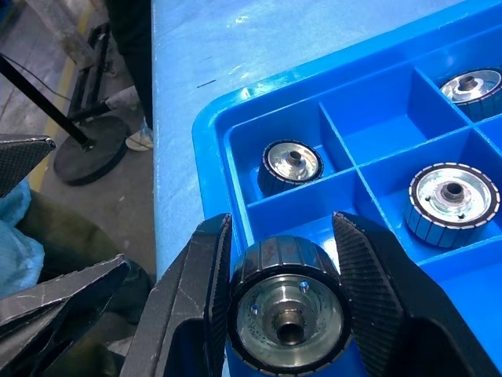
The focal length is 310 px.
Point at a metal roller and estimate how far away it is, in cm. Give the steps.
Location: (453, 199)
Edge pixels: (420, 237), (477, 169)
Apparent size = sqrt((477 - 420)^2 + (237 - 169)^2) = 89 px
Real size ≈ 3.9 cm
Distance = focal length * real size / apparent size = 310 * 3.9 / 89 = 13.6 cm
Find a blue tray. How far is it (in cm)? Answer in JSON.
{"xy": [366, 104], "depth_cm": 18.1}
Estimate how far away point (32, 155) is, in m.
0.136
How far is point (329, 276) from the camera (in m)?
0.079
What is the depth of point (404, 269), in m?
0.067
